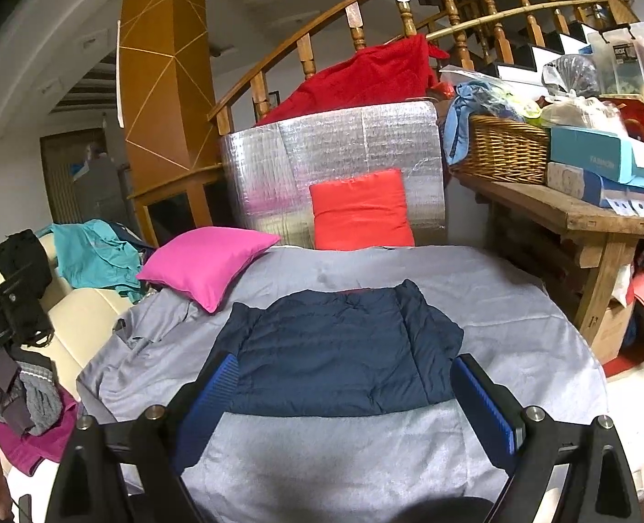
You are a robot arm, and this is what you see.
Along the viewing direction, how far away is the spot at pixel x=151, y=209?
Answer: Looks like 1.197 metres.
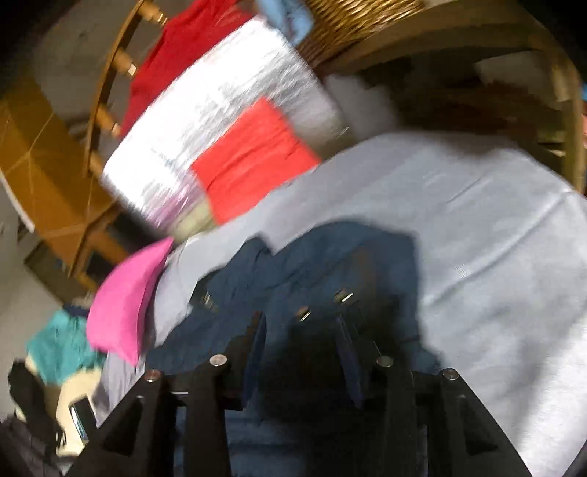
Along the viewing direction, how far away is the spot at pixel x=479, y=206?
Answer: Looks like 0.206 metres.
